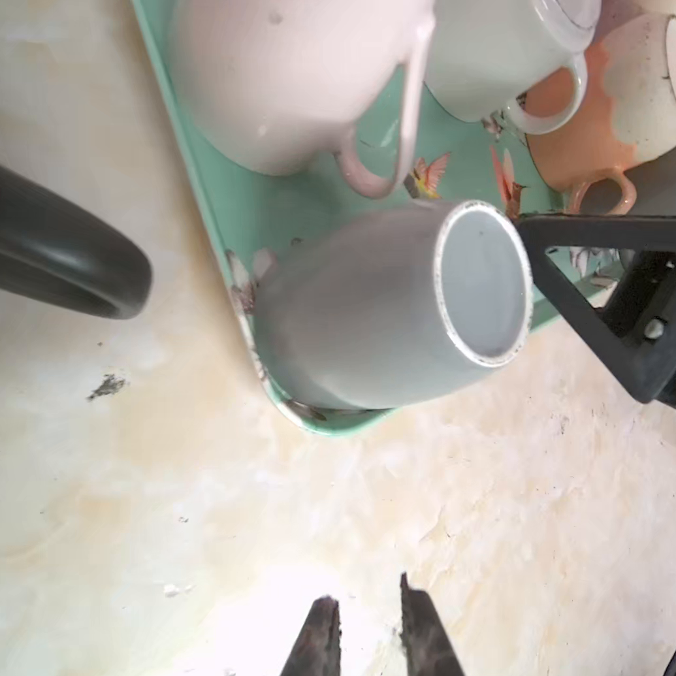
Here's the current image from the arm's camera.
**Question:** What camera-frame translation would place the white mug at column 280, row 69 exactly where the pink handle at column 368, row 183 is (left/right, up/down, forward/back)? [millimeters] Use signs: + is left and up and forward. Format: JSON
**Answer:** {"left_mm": -30, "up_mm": -11, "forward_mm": 64}

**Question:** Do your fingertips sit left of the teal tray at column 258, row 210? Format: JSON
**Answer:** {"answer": false}

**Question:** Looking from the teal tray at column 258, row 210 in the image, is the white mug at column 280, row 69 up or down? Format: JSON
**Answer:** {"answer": "up"}

